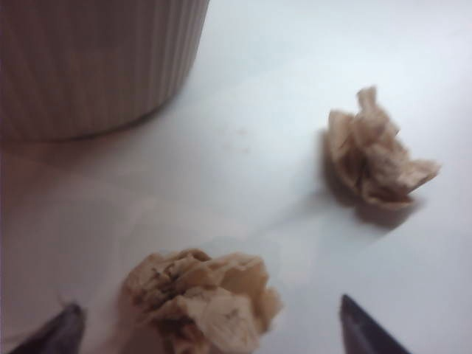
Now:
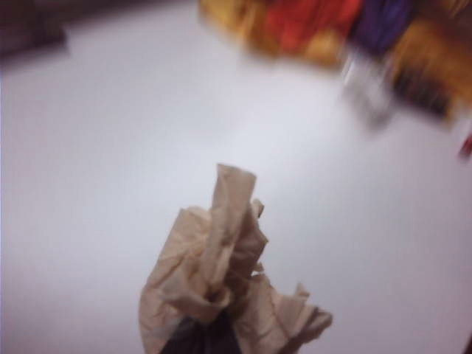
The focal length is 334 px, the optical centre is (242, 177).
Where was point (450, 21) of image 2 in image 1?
out of view
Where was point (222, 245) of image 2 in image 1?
moved
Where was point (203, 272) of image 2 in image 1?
moved
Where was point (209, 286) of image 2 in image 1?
moved
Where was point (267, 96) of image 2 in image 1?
out of view
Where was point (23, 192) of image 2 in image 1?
out of view
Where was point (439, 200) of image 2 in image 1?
out of view
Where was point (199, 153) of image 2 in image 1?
out of view
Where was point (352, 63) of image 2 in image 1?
out of view
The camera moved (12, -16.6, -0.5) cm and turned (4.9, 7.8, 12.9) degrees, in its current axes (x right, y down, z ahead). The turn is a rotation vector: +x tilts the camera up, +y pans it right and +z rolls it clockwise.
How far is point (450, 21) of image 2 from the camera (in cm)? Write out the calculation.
Same point in image 1: out of view, so can't triangulate
Estimated depth ~ 56.1 cm
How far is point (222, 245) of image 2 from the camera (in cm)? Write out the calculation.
Same point in image 1: it moved, so can't triangulate
Estimated depth ~ 10.3 cm
